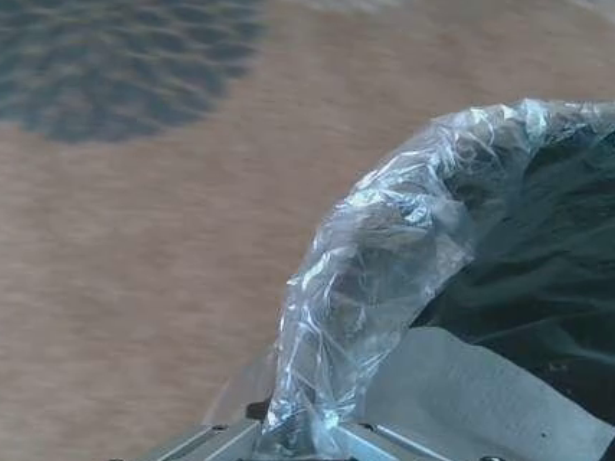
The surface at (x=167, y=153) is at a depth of 56.9cm.
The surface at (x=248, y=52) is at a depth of 65.5cm.
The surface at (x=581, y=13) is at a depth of 79.6cm.
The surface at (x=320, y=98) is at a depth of 64.2cm.
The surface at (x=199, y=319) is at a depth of 49.2cm.
